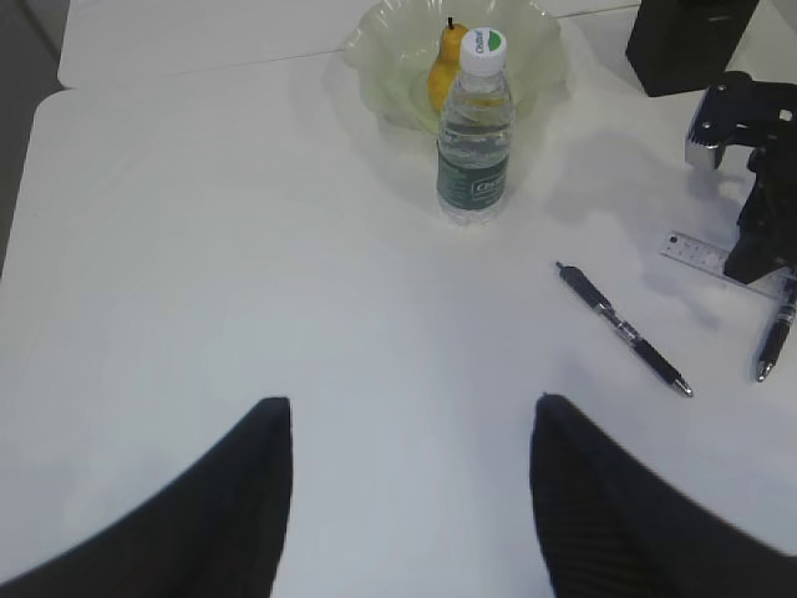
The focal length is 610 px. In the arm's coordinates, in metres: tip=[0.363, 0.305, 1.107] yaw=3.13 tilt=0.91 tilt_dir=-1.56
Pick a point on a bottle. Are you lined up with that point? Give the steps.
Bottle: pixel (475, 140)
Going straight down, the gripper lands at: (417, 589)
Offset right in the picture: about 0.047 m
Offset up in the picture: about 0.297 m
Picture right, in the arm's axes = (cos(yaw), sin(yaw)) = (cos(3.13), sin(3.13)) = (-1.000, 0.012)
Picture up, in the arm's axes = (-sin(yaw), cos(yaw)) = (-0.012, -1.000)
Move = offset right * picture right + offset up * picture up = 0.047 * (-1.000, 0.012) + 0.297 * (-0.012, -1.000) = (-0.051, -0.296) m
Target = tip + move = (0.363, 0.305) + (-0.051, -0.296) = (0.312, 0.009) m
Distance to move = sqrt((-0.051)^2 + (-0.296)^2) = 0.300 m
Lined up (within 0.02 m)? 0.300 >= 0.02, so no
